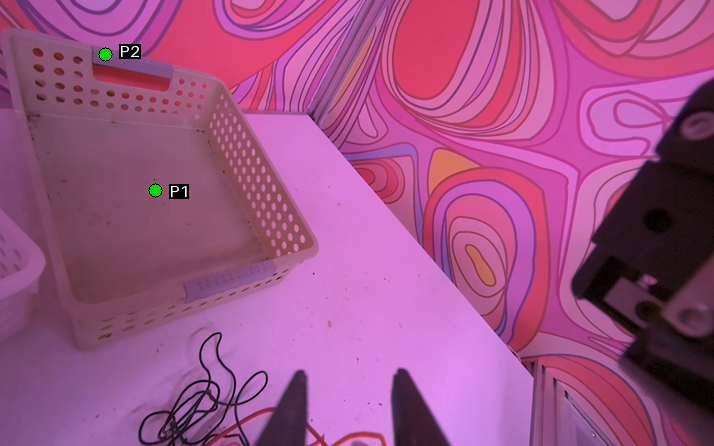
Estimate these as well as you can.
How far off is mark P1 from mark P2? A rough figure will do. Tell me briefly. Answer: 147 millimeters or so.
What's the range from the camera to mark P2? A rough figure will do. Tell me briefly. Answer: Roughly 318 millimeters from the viewpoint.
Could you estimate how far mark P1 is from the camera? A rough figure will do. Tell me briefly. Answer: About 344 millimeters.
